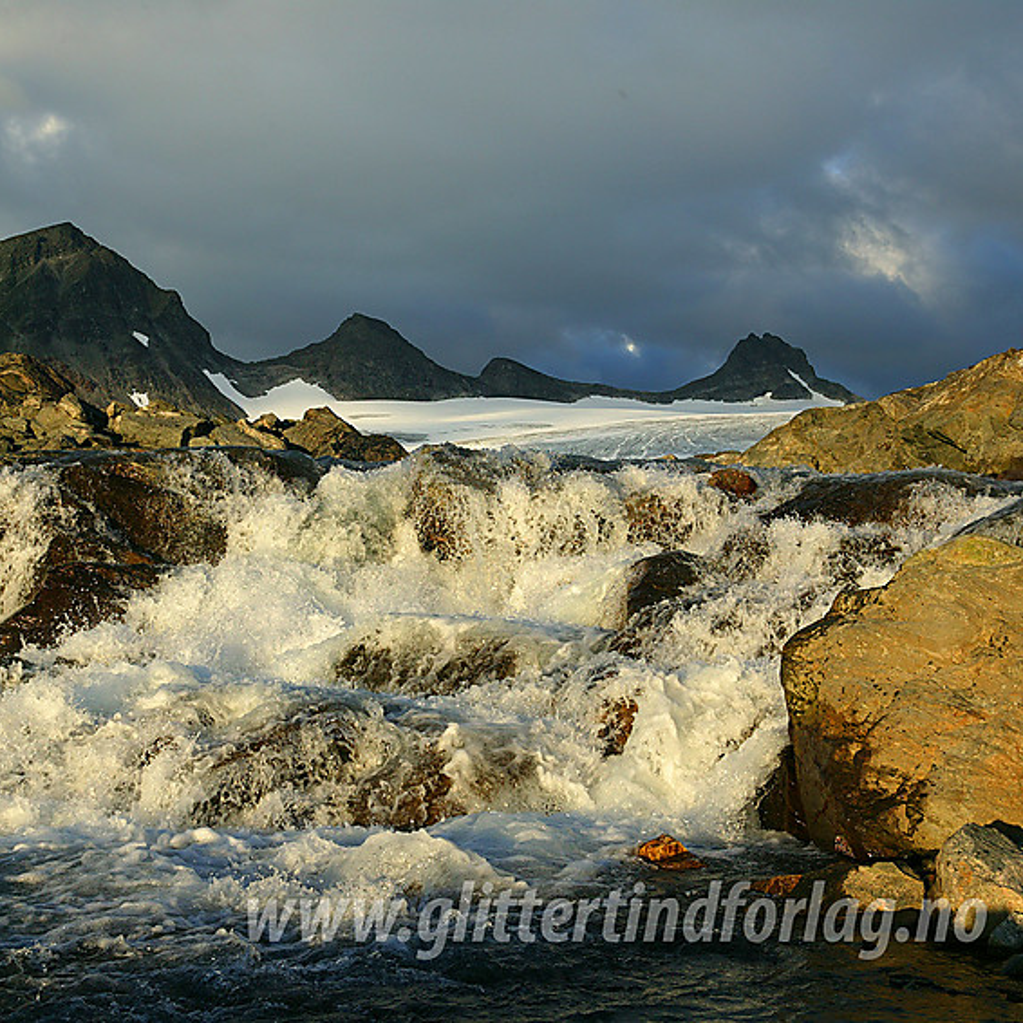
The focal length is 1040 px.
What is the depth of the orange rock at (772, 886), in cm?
660.5
